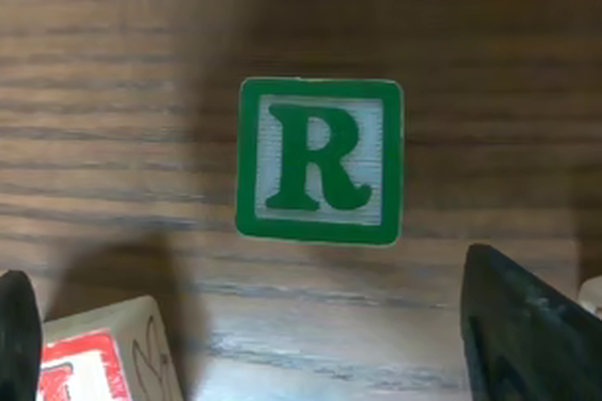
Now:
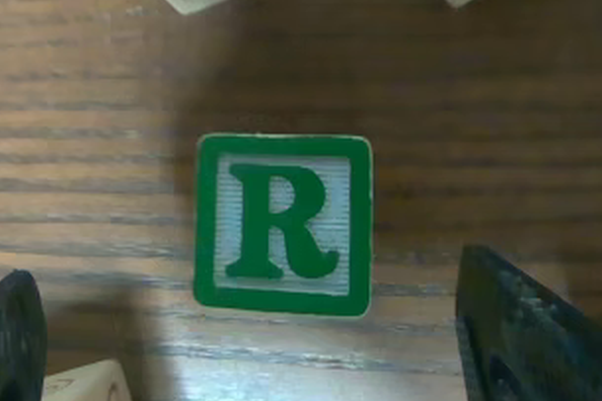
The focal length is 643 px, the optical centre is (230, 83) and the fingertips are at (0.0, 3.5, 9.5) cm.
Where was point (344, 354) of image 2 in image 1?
[367, 292]
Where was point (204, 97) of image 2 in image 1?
[237, 51]
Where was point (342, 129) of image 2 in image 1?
[373, 75]
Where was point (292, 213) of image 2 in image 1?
[328, 150]
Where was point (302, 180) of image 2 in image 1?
[338, 121]
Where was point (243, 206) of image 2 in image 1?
[283, 144]
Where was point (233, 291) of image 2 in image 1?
[273, 221]
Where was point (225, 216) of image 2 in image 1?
[266, 153]
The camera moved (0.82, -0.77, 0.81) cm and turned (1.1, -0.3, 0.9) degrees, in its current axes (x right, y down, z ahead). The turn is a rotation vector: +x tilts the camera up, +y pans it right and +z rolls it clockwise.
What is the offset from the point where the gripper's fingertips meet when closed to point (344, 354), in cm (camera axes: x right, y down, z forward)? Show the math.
In image 1: (367, 292)
Lens distortion: small
Corrected for the turn = (367, 292) rotated by (-1.1, 0.3, -0.9) degrees = (375, 304)
Disparity in y = 304 − 354 = -50 px
Pixels from centre = 304 − 83 = 221 px
Depth = (focal length × move down − pixels from centre × move ahead) ÷ disparity = (643 × (-0.77) − 221 × 0.81) ÷ (-50) = (-495.11 − 179.01) ÷ (-50) = -674.12 ÷ (-50) = 13.5 cm
Right of the camera = (x − centre x) × depth ÷ focal length = (344 − 230) × 13.5 ÷ 643 = 2.4 cm
Down from the camera = (y − centre y) × depth ÷ focal length = (354 − 83) × 13.5 ÷ 643 = 5.7 cm
Offset = (right, down, depth) − fingertips = (2.4, 5.7, 13.5) − (0.0, 3.5, 9.5) = (2.4, 2.2, 4.0) cm
Between the fingers? no
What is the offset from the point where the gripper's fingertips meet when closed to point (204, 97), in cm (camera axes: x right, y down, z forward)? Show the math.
In image 1: (237, 51)
Lens distortion: small
Corrected for the turn = (237, 51) rotated by (-1.1, 0.3, -0.9) degrees = (240, 63)
Disparity in x = 240 − 204 = 36 px
Pixels from centre = 240 − 230 = 10 px
Depth = (focal length × move right − pixels from centre × move ahead) ÷ disparity = (643 × 0.82 − 10 × 0.81) ÷ 36 = (527.26 − 8.1) ÷ 36 = 519.16 ÷ 36 = 14.4 cm
Right of the camera = (x − centre x) × depth ÷ focal length = (204 − 230) × 14.4 ÷ 643 = -0.6 cm
Down from the camera = (y − centre y) × depth ÷ focal length = (97 − 83) × 14.4 ÷ 643 = 0.3 cm
Offset = (right, down, depth) − fingertips = (-0.6, 0.3, 14.4) − (0.0, 3.5, 9.5) = (-0.6, -3.2, 4.9) cm
Between the fingers? no
